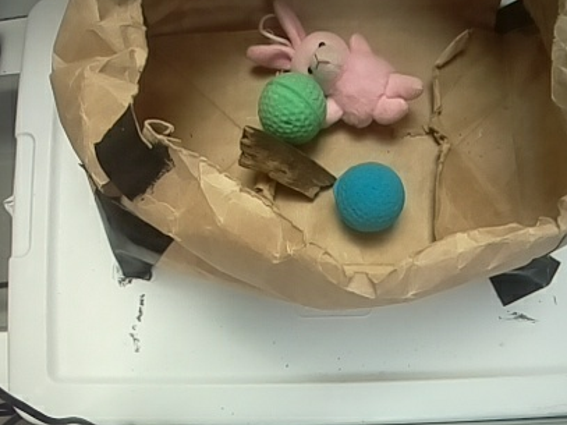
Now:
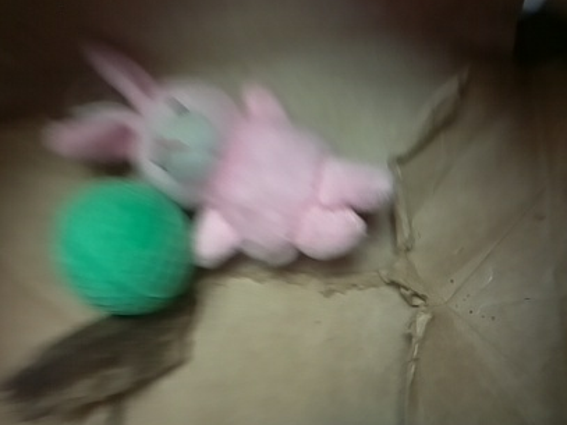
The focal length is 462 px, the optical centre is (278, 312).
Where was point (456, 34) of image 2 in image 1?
[467, 15]
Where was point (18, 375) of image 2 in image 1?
[253, 135]
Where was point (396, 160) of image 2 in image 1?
[436, 67]
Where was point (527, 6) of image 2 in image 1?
[502, 3]
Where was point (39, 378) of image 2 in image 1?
[262, 138]
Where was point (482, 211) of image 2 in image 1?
[477, 100]
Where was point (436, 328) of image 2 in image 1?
[451, 157]
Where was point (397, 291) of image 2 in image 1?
[432, 137]
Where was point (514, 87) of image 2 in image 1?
[495, 43]
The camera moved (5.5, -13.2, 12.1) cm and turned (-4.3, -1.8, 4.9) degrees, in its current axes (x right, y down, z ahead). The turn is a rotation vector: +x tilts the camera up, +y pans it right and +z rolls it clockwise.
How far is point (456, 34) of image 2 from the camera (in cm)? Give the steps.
Same point in image 1: (467, 15)
Lens distortion: too large to triangulate
Depth by eye ≈ 14.0 cm
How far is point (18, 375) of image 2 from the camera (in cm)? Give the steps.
Same point in image 1: (253, 135)
Lens distortion: too large to triangulate
Depth by eye ≈ 12.2 cm
